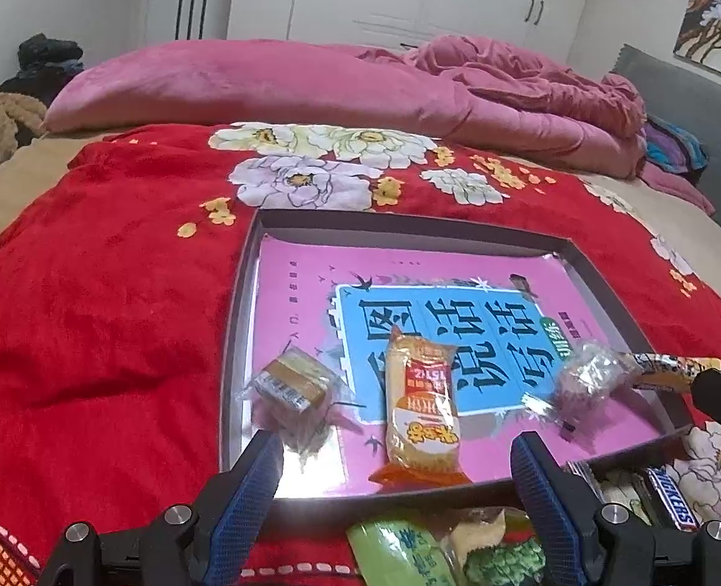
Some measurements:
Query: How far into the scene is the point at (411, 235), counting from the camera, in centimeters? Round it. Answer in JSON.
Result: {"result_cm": 33}
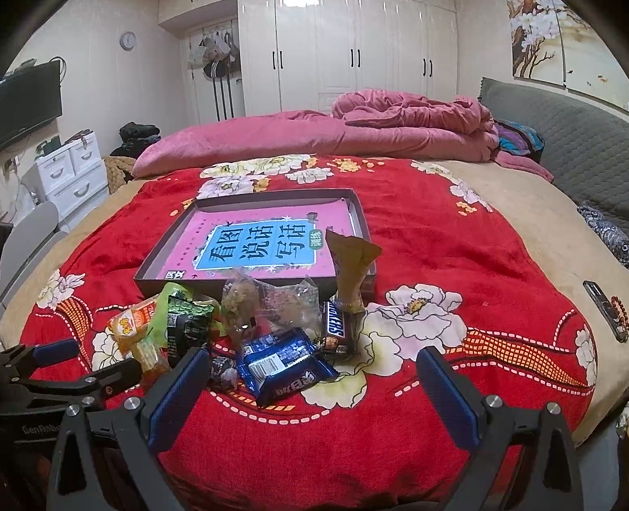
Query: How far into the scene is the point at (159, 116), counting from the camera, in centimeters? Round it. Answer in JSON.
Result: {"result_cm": 213}
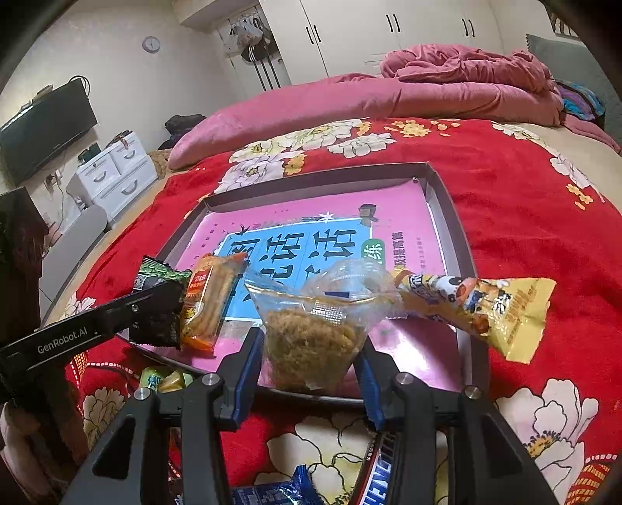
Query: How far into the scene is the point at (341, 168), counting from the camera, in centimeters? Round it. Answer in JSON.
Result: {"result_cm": 25}
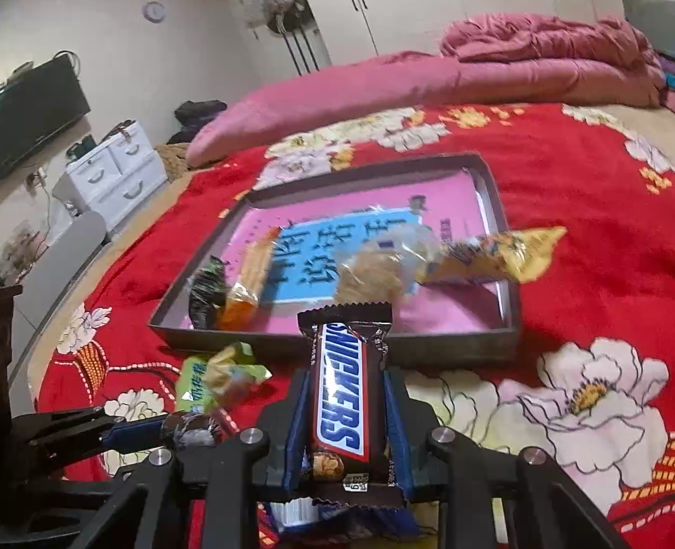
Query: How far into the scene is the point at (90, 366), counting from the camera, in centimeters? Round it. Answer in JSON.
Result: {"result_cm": 28}
